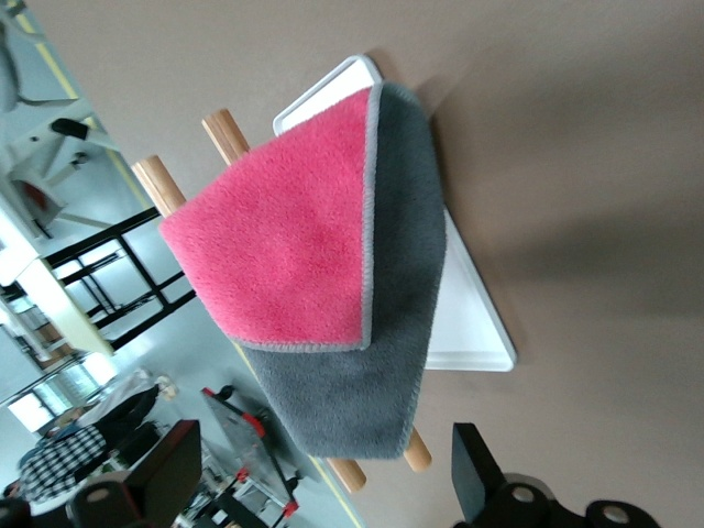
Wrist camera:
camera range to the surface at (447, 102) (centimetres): 24
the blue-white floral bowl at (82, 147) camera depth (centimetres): Blue-white floral bowl not found
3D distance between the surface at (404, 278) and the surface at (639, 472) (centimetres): 23
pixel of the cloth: (312, 264)
